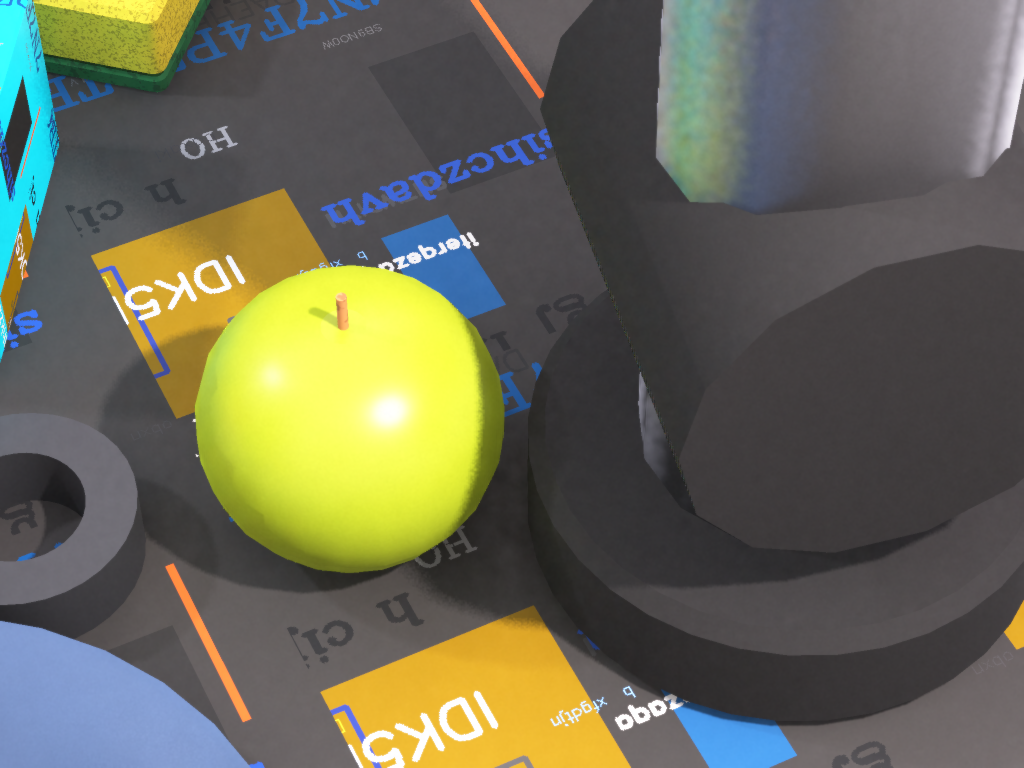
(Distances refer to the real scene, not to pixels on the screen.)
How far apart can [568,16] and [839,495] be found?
24.6 cm

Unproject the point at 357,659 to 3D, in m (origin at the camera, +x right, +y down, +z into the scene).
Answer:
(-0.036, 0.065, 0.637)

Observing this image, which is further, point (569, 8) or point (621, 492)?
point (569, 8)

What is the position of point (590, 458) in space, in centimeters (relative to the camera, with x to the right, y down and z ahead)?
(1.8, 1.7, 63.1)

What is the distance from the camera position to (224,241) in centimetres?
72.1

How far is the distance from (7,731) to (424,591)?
10.4 centimetres

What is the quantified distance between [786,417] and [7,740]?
195mm

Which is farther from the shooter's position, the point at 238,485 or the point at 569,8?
the point at 569,8

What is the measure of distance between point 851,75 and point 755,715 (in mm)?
181

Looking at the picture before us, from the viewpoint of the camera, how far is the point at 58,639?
0.615m

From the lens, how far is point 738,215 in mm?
536

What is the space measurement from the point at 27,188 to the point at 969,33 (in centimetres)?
29.8

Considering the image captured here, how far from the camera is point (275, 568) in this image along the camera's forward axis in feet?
2.145

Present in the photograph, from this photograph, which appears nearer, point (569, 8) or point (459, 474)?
point (459, 474)

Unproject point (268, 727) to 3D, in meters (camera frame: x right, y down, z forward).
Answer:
(-0.056, 0.079, 0.626)

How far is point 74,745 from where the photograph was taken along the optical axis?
0.607 m

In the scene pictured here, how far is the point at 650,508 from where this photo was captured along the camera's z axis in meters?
0.622

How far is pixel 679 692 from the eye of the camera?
624 millimetres

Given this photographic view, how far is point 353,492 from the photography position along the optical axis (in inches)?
23.94

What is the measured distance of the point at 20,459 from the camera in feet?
2.146

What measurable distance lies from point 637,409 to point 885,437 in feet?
0.305
